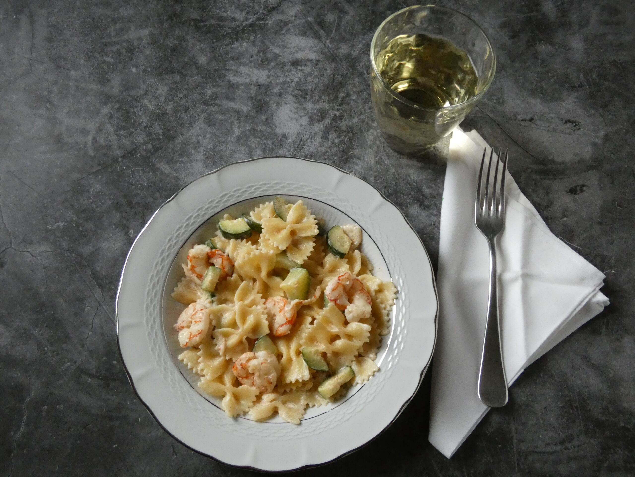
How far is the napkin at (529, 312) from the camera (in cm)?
45.9
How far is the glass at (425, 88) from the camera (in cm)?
46.4
